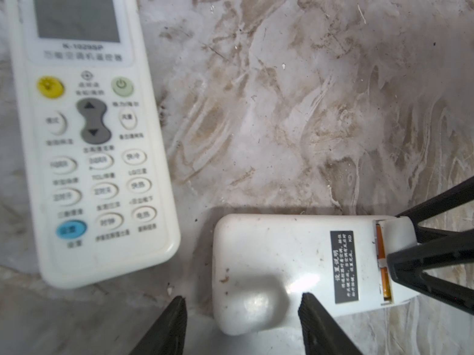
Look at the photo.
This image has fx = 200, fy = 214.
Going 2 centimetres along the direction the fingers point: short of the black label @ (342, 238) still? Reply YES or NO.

YES

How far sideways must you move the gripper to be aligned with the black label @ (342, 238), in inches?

right by 2.4 inches

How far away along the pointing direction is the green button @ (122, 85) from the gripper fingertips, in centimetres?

about 3.7 centimetres

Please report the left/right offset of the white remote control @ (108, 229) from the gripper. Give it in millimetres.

left by 52 millimetres

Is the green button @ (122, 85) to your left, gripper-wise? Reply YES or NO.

YES

